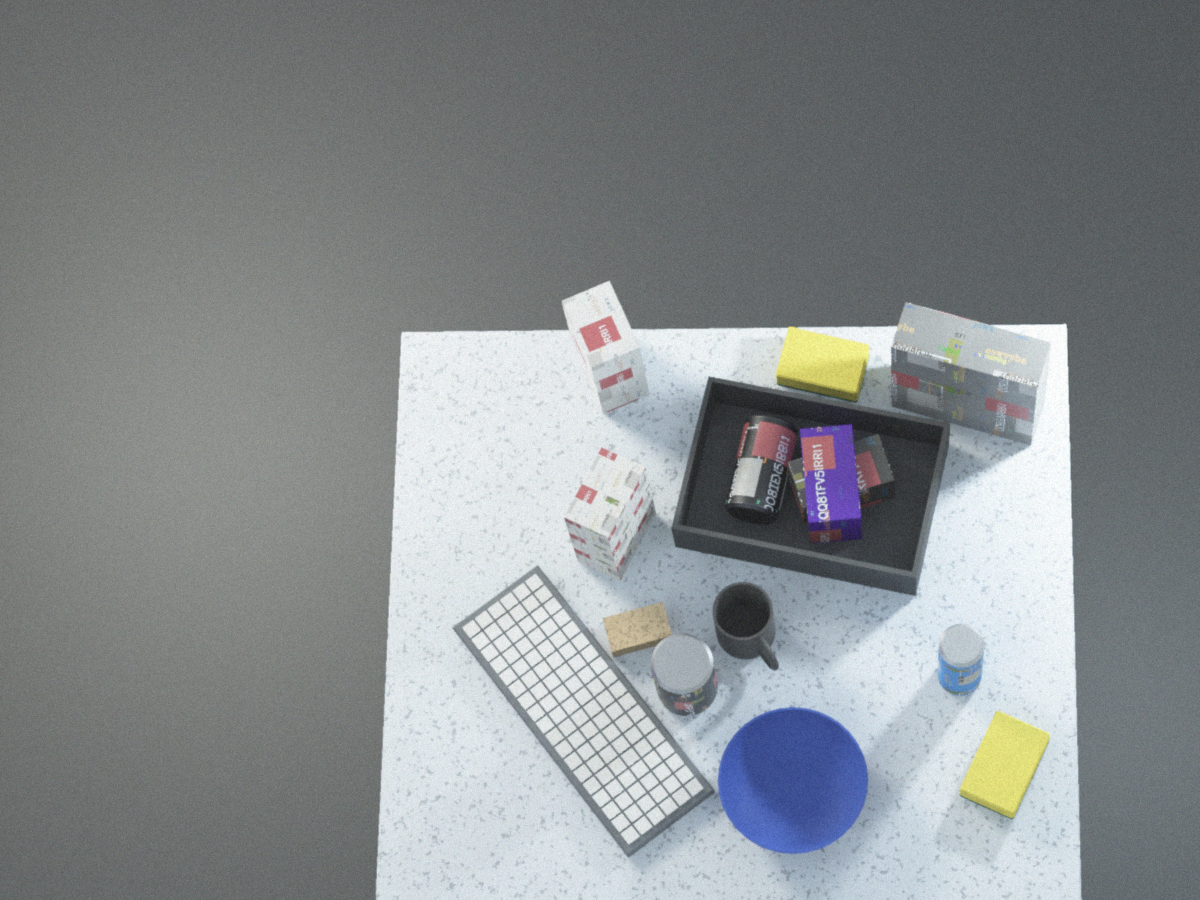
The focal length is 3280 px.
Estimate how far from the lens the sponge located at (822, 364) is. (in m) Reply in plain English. Depth: 4.0 m.
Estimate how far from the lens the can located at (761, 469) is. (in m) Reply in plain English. Depth: 4.0 m.
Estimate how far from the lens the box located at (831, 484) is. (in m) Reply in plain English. Depth: 3.9 m.
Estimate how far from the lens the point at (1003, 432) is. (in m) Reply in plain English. Depth: 4.0 m.
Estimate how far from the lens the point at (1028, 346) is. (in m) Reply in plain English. Depth: 3.8 m.
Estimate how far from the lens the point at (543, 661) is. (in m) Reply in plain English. Depth: 4.0 m.
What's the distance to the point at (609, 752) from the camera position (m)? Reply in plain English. I'd estimate 3.9 m.
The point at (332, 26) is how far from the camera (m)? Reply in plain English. About 5.2 m.
